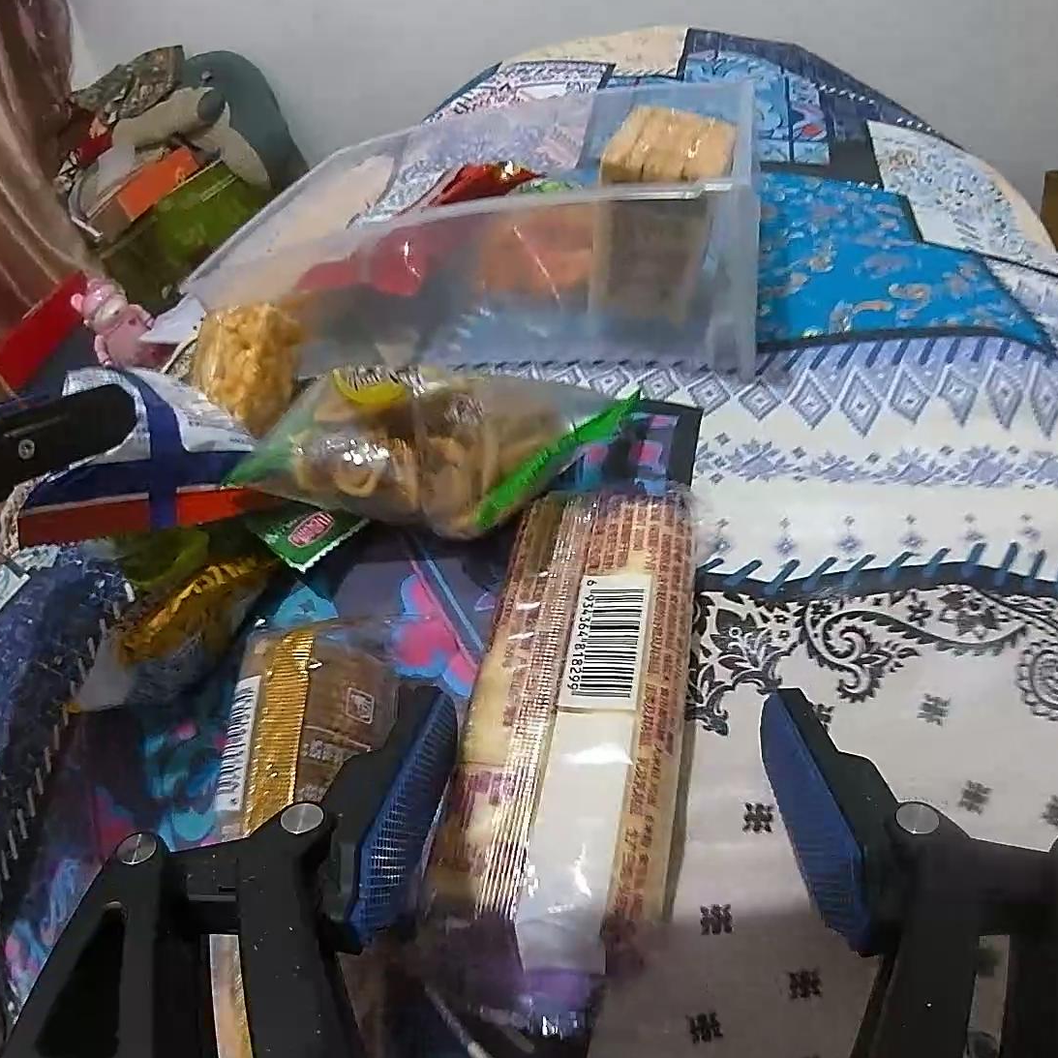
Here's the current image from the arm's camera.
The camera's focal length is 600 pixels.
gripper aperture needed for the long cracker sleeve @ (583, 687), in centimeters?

Just about 4.2 cm.

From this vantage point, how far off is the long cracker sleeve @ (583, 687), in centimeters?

Approximately 11.3 cm.

